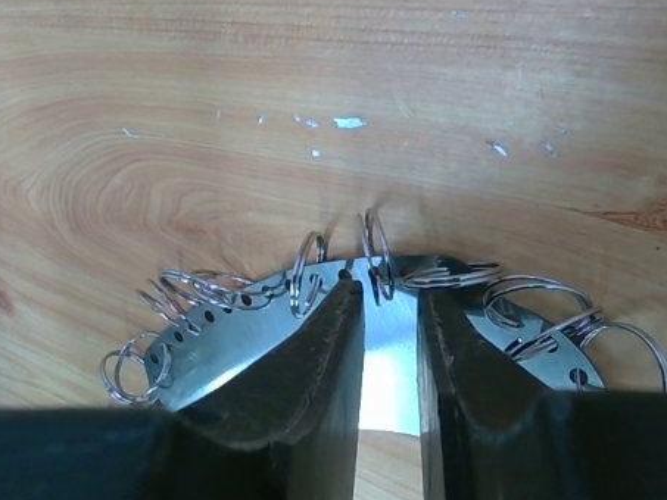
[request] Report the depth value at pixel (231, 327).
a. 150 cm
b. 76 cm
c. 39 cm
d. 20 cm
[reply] d
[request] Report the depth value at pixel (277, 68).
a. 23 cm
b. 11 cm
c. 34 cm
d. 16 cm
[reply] d
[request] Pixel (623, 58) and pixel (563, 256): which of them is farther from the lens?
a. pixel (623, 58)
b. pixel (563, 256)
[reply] b
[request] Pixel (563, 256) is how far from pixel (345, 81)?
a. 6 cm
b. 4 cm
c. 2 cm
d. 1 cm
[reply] a
